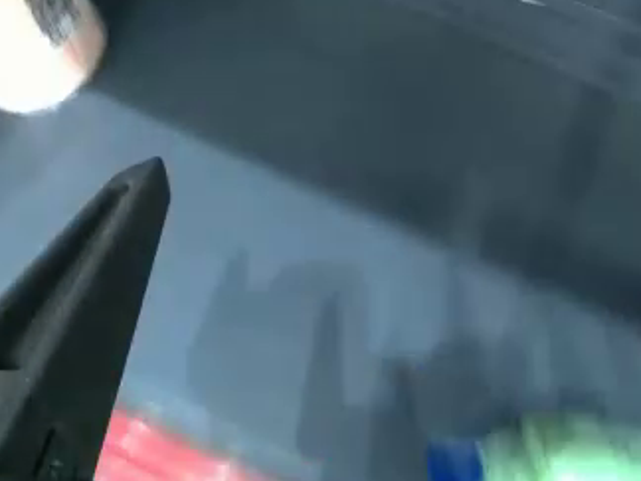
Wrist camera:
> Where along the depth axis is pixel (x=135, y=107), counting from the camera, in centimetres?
36.3
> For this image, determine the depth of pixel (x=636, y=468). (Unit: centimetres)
19.6
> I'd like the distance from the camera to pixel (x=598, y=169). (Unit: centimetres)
36.8
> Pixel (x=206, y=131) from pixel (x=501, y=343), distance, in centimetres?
19.4
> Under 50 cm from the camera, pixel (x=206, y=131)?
Yes.
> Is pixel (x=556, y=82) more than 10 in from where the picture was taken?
Yes.
